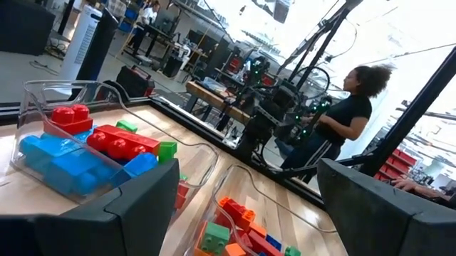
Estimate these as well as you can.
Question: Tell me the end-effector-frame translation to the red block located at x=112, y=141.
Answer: The TCP reaches the red block located at x=112, y=141 after a tool-frame translation of 18.6 cm to the left, 7.8 cm down and 22.1 cm forward.

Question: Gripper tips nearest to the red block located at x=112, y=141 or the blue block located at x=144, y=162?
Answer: Go with the blue block.

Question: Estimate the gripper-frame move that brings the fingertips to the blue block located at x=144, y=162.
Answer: The gripper should go 11.9 cm to the left, 8.5 cm down and 16.7 cm forward.

